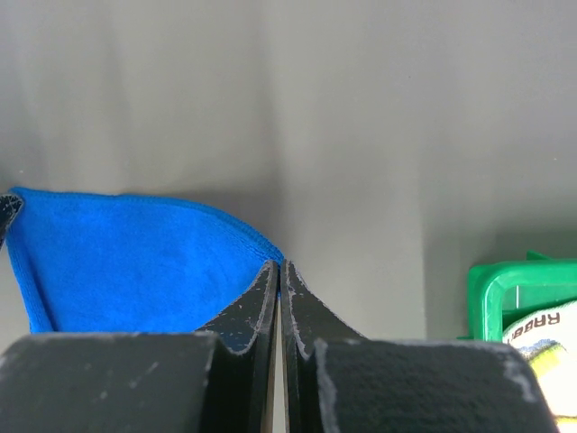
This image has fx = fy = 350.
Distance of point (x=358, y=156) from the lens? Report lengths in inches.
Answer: 9.8 inches
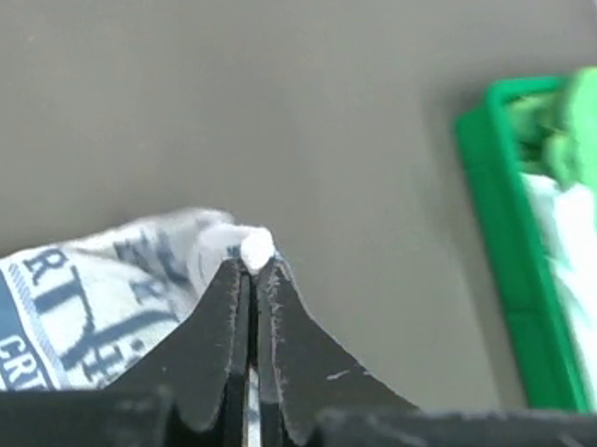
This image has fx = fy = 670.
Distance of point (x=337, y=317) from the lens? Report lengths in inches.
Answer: 19.5 inches
